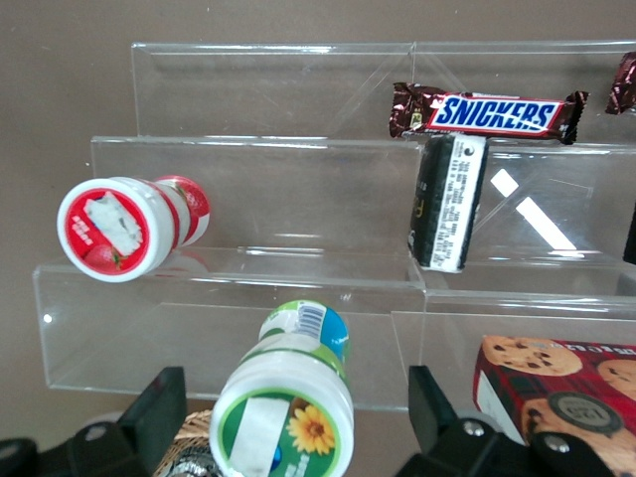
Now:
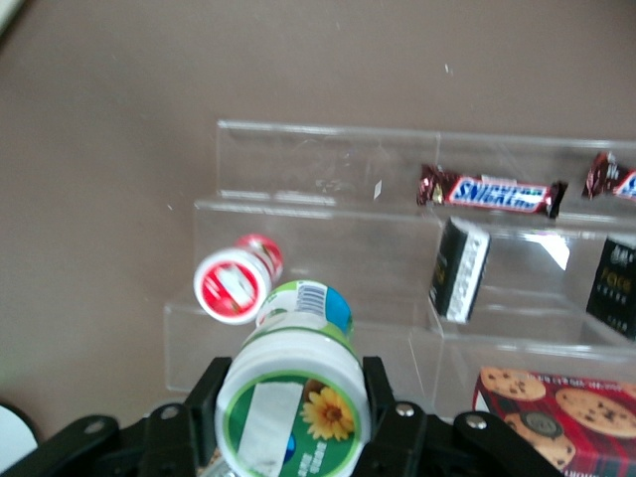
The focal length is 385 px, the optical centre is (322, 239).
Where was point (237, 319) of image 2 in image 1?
[121, 276]
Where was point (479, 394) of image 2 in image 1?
[481, 371]
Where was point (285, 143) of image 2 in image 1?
[221, 70]
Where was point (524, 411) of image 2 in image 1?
[553, 394]
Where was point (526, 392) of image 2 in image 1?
[552, 365]
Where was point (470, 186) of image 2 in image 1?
[458, 105]
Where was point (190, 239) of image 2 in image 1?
hidden
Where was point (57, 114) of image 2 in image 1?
out of view
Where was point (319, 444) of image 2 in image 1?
moved
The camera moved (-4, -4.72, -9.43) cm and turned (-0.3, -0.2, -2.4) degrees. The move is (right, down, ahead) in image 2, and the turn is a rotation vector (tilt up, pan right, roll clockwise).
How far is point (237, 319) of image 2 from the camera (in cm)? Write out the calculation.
Same point in image 1: (121, 276)
Lens distortion: small
Without the rotation = (121, 276) rotated by (0.3, 0.2, 2.4) degrees = (121, 266)
Shift in x = 121 - 237 = -116 px
Pixels from centre = 121 - 322 = -201 px
Depth = (focal length · move right - pixels from centre · move ahead) / shift = (385 · (-4) - (-201) · (-9.43)) / (-116) = (-1540 - 1895.43) / (-116) = -3435.43 / (-116) = 29.6 cm
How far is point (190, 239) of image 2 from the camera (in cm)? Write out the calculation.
Same point in image 1: hidden, so can't triangulate
Estimated depth ≈ 46.1 cm
